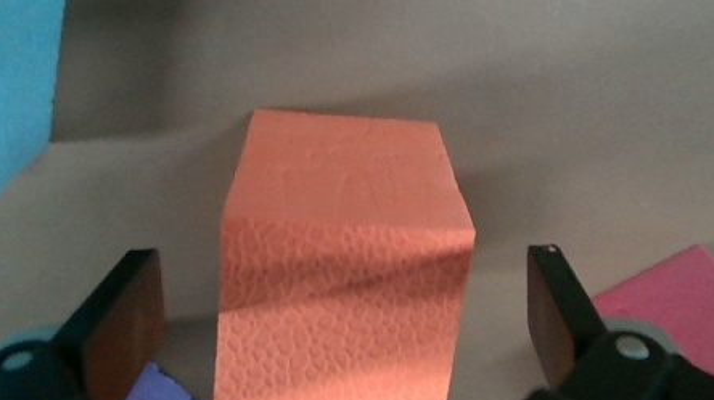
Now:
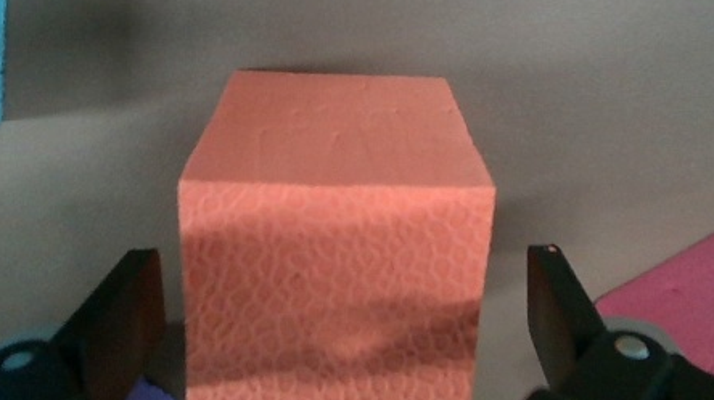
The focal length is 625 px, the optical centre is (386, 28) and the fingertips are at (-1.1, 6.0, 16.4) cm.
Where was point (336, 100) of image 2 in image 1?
[344, 142]
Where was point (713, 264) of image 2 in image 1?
[656, 290]
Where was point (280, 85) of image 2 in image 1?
[296, 126]
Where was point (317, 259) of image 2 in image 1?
[329, 282]
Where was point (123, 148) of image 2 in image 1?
[154, 169]
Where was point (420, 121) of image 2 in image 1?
[415, 165]
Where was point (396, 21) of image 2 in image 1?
[396, 66]
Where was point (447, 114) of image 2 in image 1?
[438, 160]
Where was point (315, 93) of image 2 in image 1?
[327, 135]
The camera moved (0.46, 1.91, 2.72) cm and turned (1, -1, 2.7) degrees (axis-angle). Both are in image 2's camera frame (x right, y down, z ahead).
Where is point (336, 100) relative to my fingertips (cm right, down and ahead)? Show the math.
Same point in image 1: (344, 142)
Lens distortion: small
With the camera's turn undone = (344, 142) rotated by (-1, 1, -2.7) degrees = (361, 155)
Parallax in y = 155 − 100 = 55 px
Pixels from centre = 155 − 28 = 127 px
Depth = (focal length × move down − pixels from centre × move ahead) ÷ parallax = (625 × 1.91 − 127 × 2.72) ÷ 55 = (1193.75 − 345.44) ÷ 55 = 848.31 ÷ 55 = 15.4 cm
Right of the camera = (x − centre x) × depth ÷ focal length = (336 − 386) × 15.4 ÷ 625 = -1.2 cm
Down from the camera = (y − centre y) × depth ÷ focal length = (100 − 28) × 15.4 ÷ 625 = 1.8 cm
From the fingertips = (right, down, depth) − fingertips = (-1.2, 1.8, 15.4) − (-1.1, 6.0, 16.4) = (-0.1, -4.2, -1.0) cm
If I closed now, would that point be between the fingertips? no
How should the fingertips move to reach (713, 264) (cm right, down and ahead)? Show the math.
Same point in image 1: (656, 290)
Lens distortion: small
With the camera's turn undone = (656, 290) rotated by (-1, 1, -2.7) degrees = (684, 292)
Parallax in x = 684 − 713 = -29 px
Pixels from centre = 684 − 386 = 298 px
Depth = (focal length × move right − pixels from centre × move ahead) ÷ parallax = (625 × 0.46 − 298 × 2.72) ÷ (-29) = (287.5 − 810.56) ÷ (-29) = -523.06 ÷ (-29) = 18.0 cm
Right of the camera = (x − centre x) × depth ÷ focal length = (713 − 386) × 18.0 ÷ 625 = 9.4 cm
Down from the camera = (y − centre y) × depth ÷ focal length = (264 − 28) × 18.0 ÷ 625 = 6.8 cm
From the fingertips = (right, down, depth) − fingertips = (9.4, 6.8, 18.0) − (-1.1, 6.0, 16.4) = (10.5, 0.8, 1.6) cm
If I closed now, would that point be between the fingertips? no
